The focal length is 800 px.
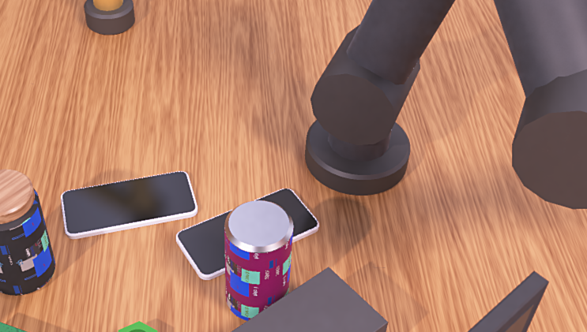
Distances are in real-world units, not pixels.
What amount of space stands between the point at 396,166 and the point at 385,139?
34 mm

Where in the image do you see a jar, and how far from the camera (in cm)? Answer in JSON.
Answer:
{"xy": [11, 232], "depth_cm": 76.2}

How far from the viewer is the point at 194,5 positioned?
1.231 metres

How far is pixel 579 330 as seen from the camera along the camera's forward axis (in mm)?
836

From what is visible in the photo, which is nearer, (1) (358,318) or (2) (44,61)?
(1) (358,318)

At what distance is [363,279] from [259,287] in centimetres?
14.4

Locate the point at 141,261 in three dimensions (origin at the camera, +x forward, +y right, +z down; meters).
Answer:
(0.874, -0.167, 0.105)

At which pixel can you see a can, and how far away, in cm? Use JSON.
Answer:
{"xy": [257, 256], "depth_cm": 74.4}

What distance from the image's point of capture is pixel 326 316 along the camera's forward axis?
753mm

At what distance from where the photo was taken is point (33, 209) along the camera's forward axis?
2.543 ft

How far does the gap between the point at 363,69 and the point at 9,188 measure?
1.245 feet

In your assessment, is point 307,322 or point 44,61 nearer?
point 307,322

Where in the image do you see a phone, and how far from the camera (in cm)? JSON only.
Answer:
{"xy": [127, 204], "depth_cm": 92.1}

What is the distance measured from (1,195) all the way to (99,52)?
0.418 meters

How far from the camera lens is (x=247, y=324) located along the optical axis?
0.743 metres

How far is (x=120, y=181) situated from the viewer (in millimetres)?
946

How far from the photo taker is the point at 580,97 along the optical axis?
58.6 centimetres

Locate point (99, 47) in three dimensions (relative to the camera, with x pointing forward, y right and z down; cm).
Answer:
(114.3, -27.8, -17.0)

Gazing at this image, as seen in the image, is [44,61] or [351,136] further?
[44,61]

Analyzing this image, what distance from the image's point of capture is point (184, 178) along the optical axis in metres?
0.955
